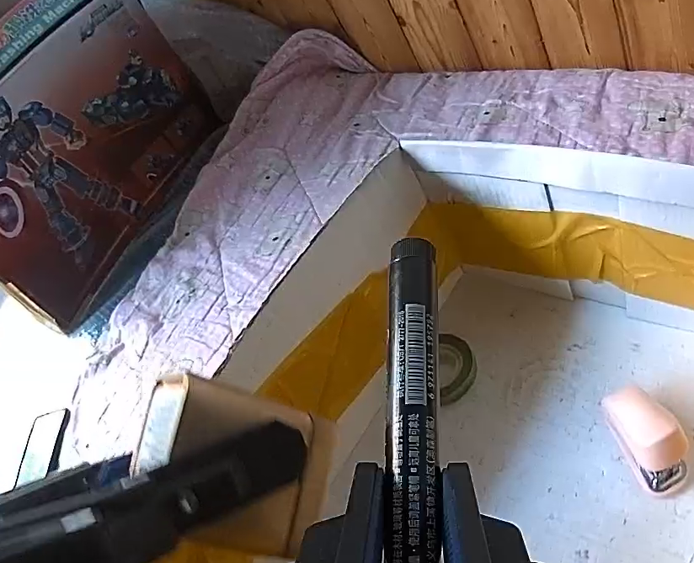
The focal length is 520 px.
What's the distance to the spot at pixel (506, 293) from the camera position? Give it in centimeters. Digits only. 34.3
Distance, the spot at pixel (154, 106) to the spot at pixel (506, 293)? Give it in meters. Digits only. 0.655
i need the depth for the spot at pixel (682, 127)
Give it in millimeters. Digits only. 369
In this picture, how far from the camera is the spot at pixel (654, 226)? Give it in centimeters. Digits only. 22.4
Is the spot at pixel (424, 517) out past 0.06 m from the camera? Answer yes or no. Yes.
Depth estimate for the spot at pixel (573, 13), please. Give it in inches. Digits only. 17.8
